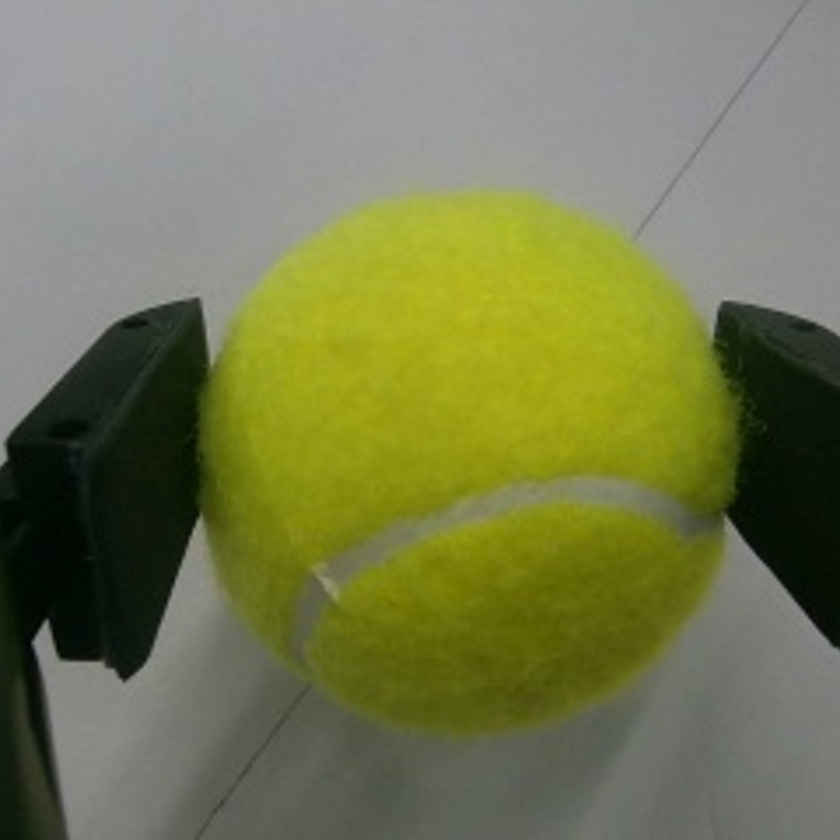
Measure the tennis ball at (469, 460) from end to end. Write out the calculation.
Physical span ≈ 6.4 cm
Opposite edges: (469, 194), (469, 733)
Apparent span = 733 − 194 = 539 px
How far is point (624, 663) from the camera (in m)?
0.089
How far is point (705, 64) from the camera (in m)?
0.178
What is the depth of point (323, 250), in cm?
9.3
